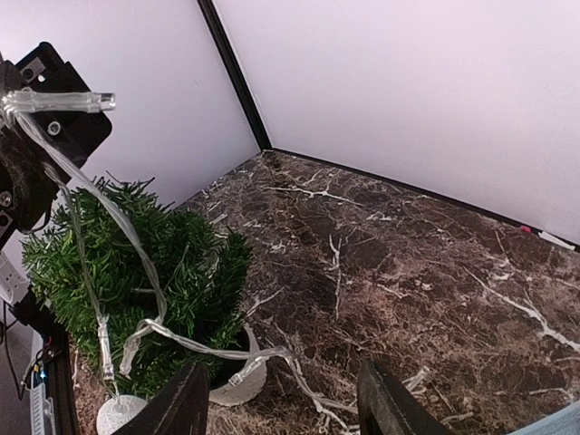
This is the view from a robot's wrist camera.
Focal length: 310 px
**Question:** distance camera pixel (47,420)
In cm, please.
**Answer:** Around 35.6 centimeters

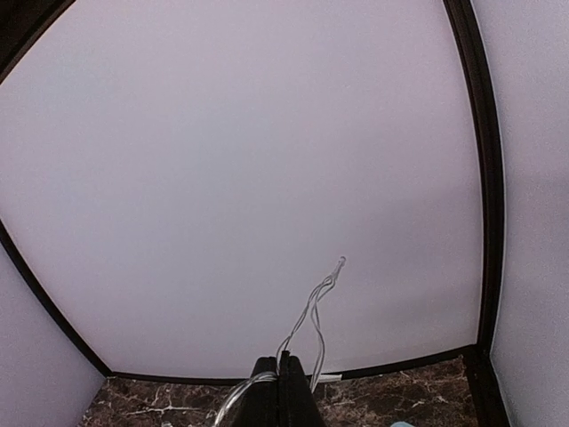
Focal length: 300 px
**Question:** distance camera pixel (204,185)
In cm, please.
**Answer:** Around 50.4 centimeters

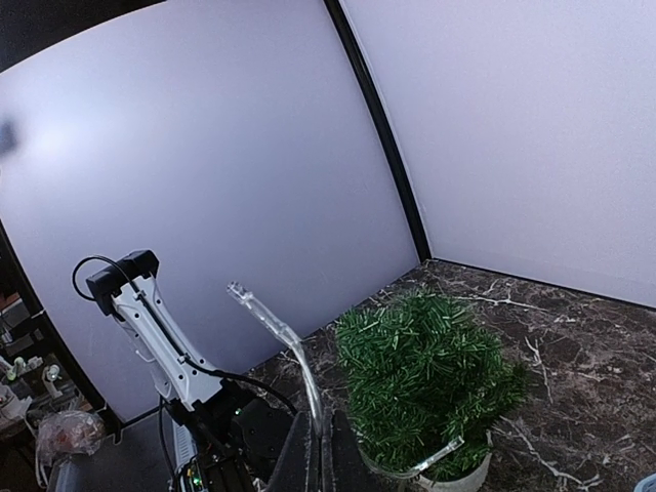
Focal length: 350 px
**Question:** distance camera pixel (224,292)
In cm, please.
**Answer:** Around 83.4 centimeters

